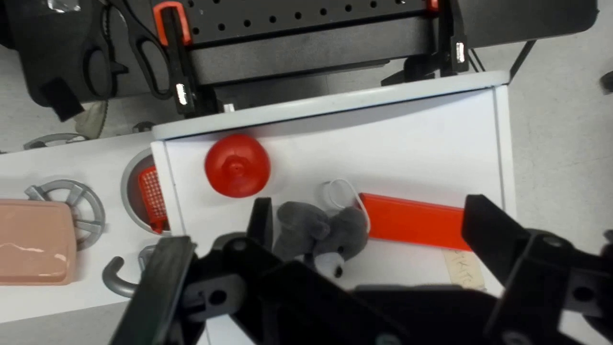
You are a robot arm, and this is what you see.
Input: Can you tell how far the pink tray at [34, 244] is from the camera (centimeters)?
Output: The camera is 59.4 cm from the pink tray at [34, 244].
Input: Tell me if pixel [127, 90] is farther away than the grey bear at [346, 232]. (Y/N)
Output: Y
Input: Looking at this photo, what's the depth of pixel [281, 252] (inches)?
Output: Looks like 9.6 in.
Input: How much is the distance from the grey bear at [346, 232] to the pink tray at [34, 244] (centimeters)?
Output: I get 61.5 cm.
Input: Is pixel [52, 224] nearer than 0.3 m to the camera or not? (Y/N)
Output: N
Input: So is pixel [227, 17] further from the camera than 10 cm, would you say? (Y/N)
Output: Y
